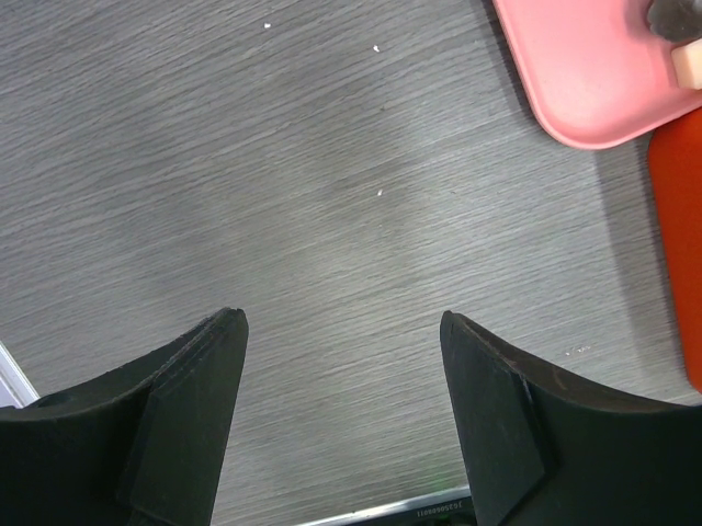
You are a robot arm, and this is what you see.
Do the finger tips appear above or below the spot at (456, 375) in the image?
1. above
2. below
1
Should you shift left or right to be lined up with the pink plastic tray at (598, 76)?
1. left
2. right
2
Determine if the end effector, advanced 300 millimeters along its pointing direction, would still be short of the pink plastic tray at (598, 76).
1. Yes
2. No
2
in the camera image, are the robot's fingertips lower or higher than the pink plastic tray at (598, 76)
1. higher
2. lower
2
